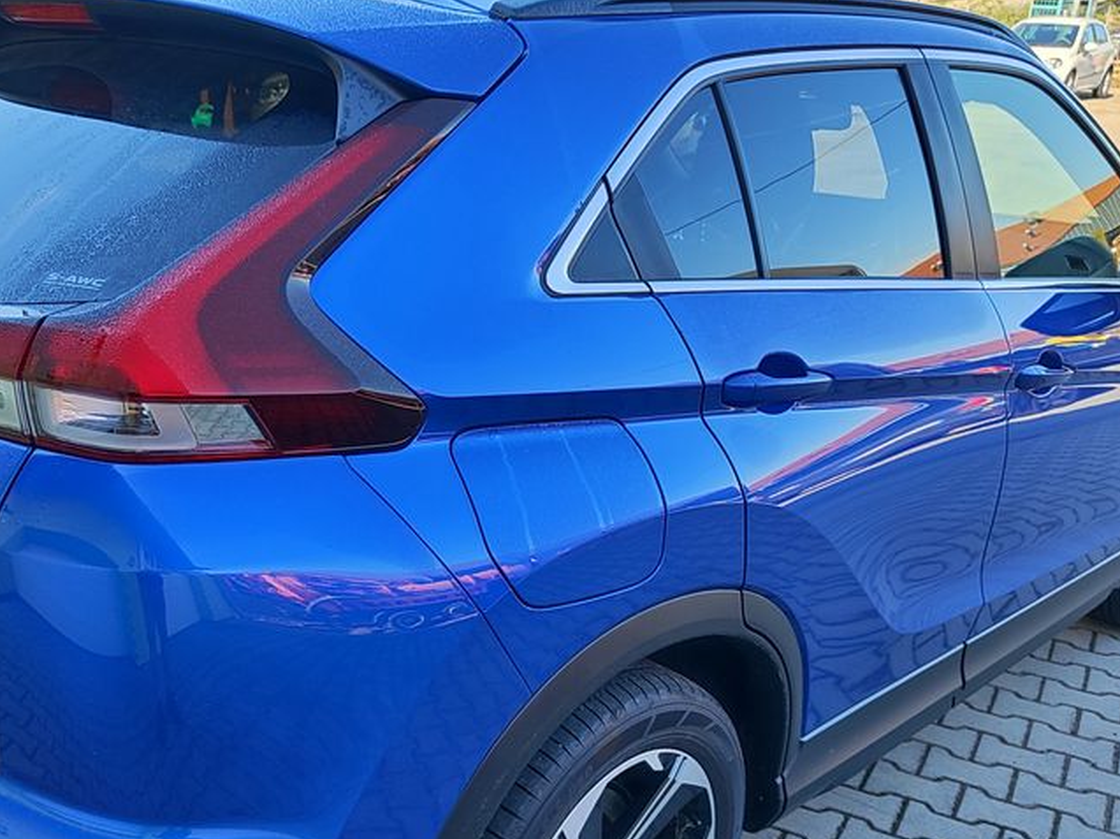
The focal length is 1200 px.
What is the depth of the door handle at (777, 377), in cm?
168.4
